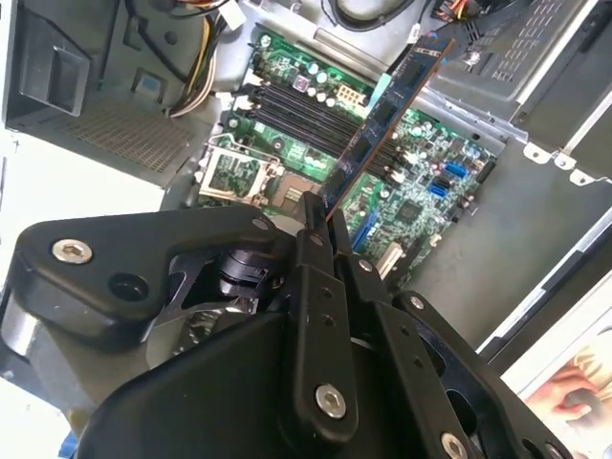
the spot at pixel (289, 205) vs the spot at pixel (391, 119) depth delta: 23.3 centimetres.
the spot at pixel (501, 37) distance from viewpoint: 24.2 centimetres.
distance from camera to the spot at pixel (398, 51): 32.3 centimetres.
direct distance the spot at pixel (412, 276)–the spot at pixel (391, 119): 31.3 centimetres.
est. distance the spot at pixel (501, 37) to the spot at pixel (34, 178): 29.2 centimetres.
